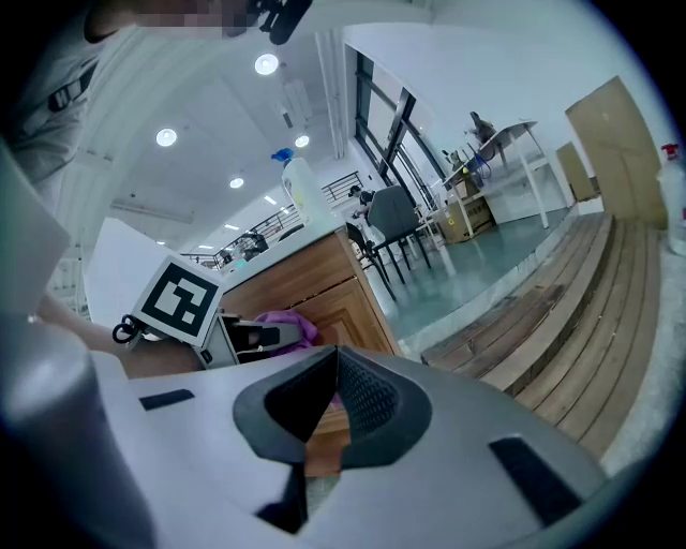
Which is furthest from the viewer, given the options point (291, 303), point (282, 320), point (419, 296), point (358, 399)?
point (419, 296)

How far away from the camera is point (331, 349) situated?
0.10m

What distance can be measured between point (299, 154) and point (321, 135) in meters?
1.02

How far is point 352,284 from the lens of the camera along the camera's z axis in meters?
0.24

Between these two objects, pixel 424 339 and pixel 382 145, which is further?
pixel 382 145

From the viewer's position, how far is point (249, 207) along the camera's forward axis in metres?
5.35

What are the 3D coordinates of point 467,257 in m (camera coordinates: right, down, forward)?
(1.048, -0.083, 1.122)

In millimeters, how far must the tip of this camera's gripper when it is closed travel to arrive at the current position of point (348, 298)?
137

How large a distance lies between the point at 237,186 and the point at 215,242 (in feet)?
7.58

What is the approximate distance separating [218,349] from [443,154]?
11.792 ft

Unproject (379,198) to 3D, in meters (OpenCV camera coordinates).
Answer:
(0.329, -0.567, 1.247)

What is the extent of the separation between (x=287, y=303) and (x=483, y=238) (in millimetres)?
1925

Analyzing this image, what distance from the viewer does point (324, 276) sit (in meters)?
0.25

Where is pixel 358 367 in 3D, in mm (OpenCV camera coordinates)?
(10, 54, 80)

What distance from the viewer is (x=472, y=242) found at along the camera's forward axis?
141.7 cm

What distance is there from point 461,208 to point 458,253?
2.225ft

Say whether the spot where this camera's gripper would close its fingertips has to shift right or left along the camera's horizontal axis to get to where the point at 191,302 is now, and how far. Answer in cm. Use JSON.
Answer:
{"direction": "left", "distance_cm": 11.8}

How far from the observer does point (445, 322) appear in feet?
2.01

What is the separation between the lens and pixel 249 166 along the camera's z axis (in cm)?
444.3

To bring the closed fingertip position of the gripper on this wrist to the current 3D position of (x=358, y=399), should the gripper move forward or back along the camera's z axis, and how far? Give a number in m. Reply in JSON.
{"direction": "back", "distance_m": 0.028}

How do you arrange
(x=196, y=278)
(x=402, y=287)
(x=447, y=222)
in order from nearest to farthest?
(x=196, y=278) < (x=402, y=287) < (x=447, y=222)

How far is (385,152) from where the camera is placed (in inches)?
152.37

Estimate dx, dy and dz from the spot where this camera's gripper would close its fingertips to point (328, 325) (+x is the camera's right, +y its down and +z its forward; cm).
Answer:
(-1.1, 3.9, 14.4)

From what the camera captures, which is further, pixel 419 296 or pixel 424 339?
pixel 419 296

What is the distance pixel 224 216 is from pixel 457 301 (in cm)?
697.9

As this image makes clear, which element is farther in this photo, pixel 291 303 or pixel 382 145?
pixel 382 145

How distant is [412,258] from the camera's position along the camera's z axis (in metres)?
2.18
